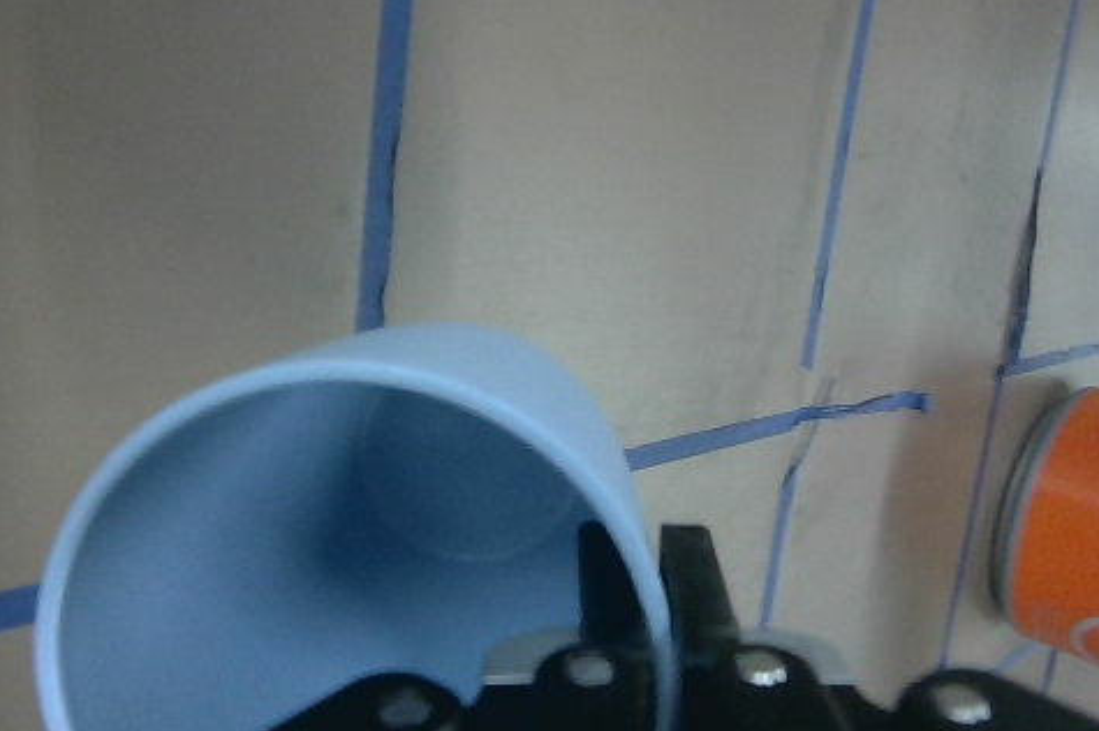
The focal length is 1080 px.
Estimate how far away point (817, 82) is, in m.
0.43
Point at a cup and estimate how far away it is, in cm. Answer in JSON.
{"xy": [362, 505], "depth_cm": 20.5}
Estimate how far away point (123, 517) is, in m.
0.15
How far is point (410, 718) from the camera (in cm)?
10.6
